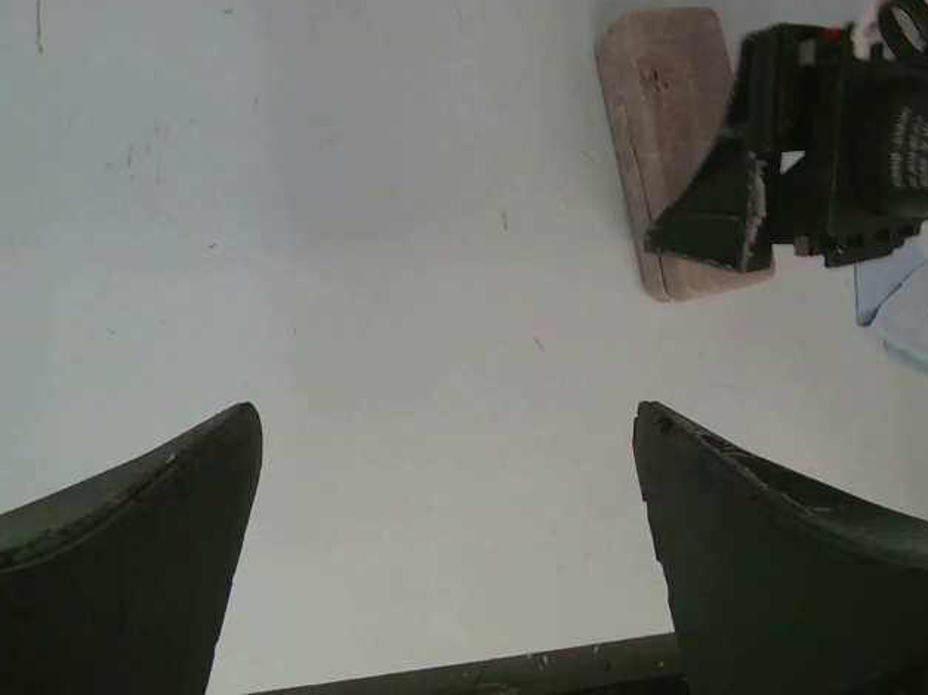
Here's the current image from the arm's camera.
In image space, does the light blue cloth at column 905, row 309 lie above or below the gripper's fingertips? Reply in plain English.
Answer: In the camera image, the light blue cloth at column 905, row 309 is above the gripper's fingertips.
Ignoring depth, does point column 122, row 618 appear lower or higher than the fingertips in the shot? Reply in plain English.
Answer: Point column 122, row 618 is lower in the shot.
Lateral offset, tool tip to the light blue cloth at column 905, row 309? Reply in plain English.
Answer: 12.3 inches to the right, roughly.
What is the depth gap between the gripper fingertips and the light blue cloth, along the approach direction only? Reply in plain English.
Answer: Looks like 8.3 inches.
